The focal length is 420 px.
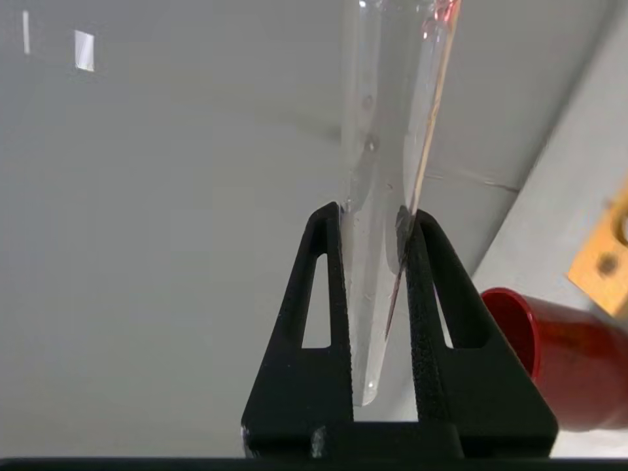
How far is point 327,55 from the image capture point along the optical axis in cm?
33.9

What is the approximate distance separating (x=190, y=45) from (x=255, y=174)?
0.116m

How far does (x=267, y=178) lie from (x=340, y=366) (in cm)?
32.2

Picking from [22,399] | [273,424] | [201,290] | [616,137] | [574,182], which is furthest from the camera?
[22,399]

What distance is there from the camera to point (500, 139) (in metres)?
0.383

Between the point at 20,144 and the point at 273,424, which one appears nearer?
the point at 273,424

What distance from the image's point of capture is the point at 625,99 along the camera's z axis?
30.7cm

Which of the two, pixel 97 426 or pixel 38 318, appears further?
pixel 97 426

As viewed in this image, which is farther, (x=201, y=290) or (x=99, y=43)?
(x=201, y=290)

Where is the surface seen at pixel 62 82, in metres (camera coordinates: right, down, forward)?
(-0.200, -0.122, 0.342)

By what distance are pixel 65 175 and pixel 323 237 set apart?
34.3 centimetres

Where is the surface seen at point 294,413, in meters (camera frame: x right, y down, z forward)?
(-0.003, 0.029, 0.070)

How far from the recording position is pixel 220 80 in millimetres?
346

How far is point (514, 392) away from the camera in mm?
70

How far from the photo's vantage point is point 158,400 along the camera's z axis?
506mm

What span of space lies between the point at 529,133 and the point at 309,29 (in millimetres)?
222

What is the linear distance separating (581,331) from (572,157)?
17.3 centimetres

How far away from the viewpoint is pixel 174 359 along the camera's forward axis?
47.8 centimetres

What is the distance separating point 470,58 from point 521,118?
76 mm

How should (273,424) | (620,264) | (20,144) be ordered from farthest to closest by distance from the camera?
(20,144) > (620,264) > (273,424)

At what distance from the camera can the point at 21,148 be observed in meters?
0.366

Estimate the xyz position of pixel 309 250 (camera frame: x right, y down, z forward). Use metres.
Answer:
(-0.001, 0.004, 0.113)

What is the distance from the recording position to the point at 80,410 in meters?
0.503
